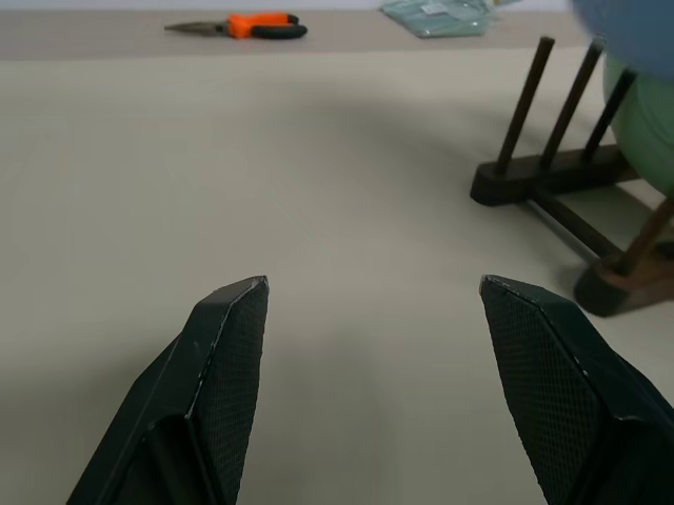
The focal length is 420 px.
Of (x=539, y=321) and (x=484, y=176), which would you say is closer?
(x=539, y=321)

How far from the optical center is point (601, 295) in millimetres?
193

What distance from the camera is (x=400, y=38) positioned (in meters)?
0.537

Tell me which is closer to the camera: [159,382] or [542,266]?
[159,382]

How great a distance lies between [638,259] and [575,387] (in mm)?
160

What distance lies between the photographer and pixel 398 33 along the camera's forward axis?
0.554 metres

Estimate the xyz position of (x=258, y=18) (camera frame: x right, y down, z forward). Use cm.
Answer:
(-9.3, -28.1, 49.2)

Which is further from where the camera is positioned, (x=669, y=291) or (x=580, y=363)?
(x=669, y=291)

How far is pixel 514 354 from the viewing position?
0.279ft

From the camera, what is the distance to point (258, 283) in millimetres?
96

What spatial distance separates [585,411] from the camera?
2.42 inches

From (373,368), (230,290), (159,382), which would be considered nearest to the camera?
(159,382)

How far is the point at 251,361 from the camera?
8.5 cm

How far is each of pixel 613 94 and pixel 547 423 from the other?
0.242 m

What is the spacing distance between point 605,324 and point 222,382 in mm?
191

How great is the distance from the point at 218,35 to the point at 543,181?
0.406 metres

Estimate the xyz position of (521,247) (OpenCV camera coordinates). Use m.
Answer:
(0.102, -0.003, 0.229)

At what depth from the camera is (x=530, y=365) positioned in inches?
3.05

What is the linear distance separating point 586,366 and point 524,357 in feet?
0.055

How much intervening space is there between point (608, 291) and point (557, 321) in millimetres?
147

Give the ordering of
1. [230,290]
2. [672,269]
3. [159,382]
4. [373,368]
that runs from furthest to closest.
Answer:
[672,269] → [373,368] → [230,290] → [159,382]

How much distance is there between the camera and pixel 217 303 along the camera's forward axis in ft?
0.262

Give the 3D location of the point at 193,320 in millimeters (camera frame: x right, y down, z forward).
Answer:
(-26, 12, 74)
